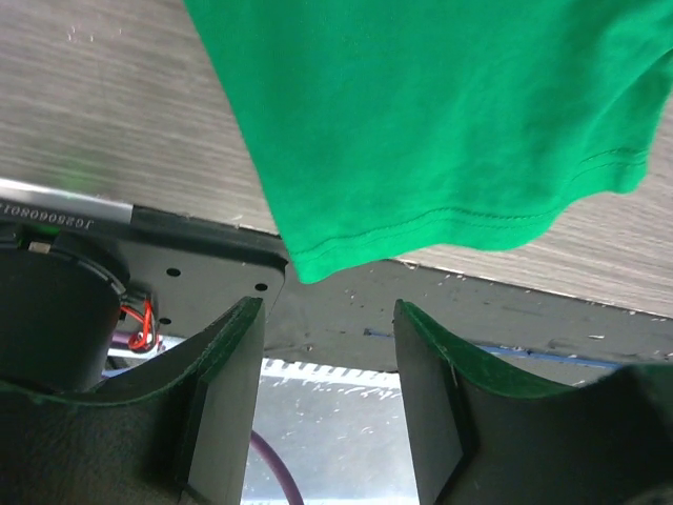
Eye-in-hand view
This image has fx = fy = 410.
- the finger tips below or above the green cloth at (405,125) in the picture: Below
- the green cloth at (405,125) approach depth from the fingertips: 1.9 inches
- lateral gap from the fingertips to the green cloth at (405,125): Right: 1.1 inches
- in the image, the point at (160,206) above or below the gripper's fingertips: Above
